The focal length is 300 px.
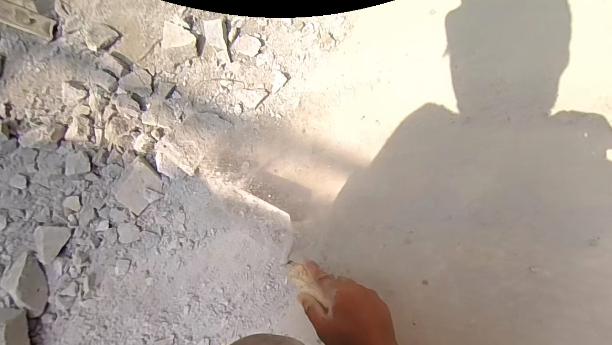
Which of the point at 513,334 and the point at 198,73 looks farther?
the point at 198,73

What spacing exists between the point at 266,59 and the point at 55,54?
418 mm

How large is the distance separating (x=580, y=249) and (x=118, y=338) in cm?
75.9

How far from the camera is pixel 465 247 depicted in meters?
0.467

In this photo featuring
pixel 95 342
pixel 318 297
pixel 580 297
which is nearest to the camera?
pixel 318 297

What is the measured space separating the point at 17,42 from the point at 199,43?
393 mm

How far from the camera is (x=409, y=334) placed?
0.468 metres

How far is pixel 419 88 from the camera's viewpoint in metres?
0.494

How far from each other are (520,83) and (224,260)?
55.3 centimetres

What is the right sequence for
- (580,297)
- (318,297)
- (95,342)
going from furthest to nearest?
1. (95,342)
2. (580,297)
3. (318,297)

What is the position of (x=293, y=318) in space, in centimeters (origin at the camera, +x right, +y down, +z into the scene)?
(-2.1, 23.8, 49.5)

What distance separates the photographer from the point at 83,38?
0.557 meters

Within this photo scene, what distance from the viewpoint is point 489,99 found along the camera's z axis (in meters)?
0.478

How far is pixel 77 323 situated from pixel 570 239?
2.695 feet

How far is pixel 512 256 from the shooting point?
18.16 inches

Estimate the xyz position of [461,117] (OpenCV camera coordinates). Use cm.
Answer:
(24.5, -8.8, 48.1)

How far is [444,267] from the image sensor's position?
46.7cm

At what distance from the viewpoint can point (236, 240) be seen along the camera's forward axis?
509mm

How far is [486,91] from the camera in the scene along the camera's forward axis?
0.480m

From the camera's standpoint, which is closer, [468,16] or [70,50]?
[468,16]

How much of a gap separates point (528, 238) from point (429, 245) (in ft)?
0.473

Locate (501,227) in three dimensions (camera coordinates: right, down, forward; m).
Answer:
(0.298, 0.084, 0.463)

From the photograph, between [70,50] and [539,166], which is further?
[70,50]
